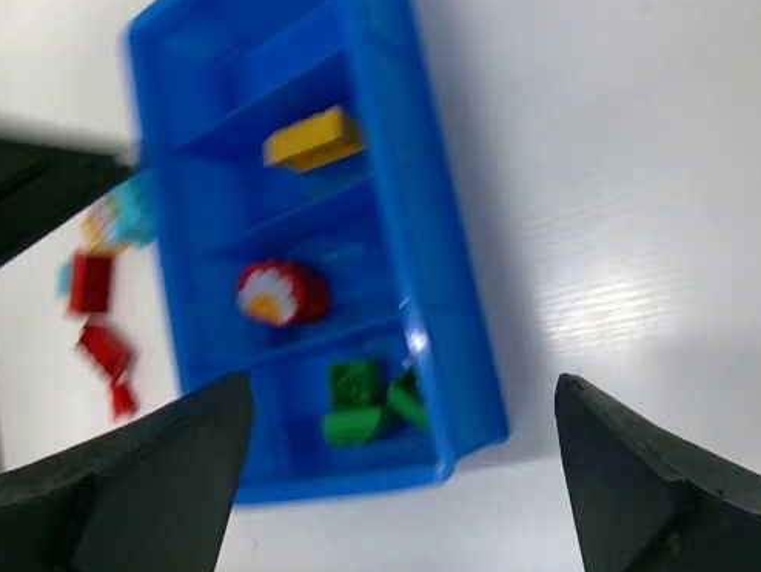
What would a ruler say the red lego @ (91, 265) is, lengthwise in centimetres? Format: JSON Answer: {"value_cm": 5.7}
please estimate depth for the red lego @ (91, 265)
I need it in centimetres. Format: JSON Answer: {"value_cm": 56.2}
